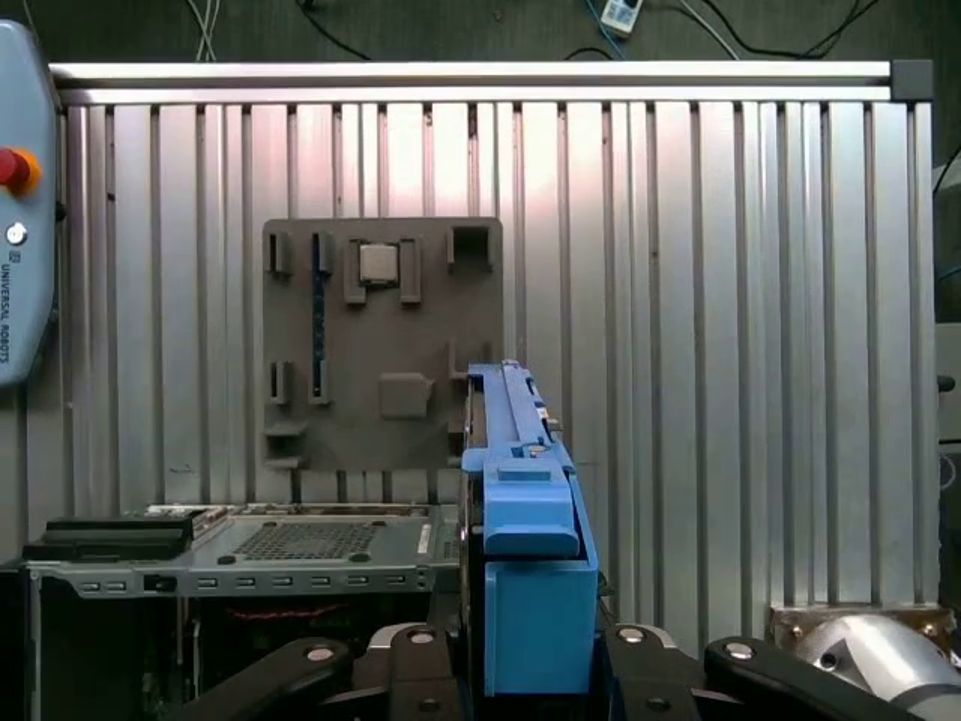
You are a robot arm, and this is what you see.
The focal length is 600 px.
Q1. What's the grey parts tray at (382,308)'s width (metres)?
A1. 0.206 m.

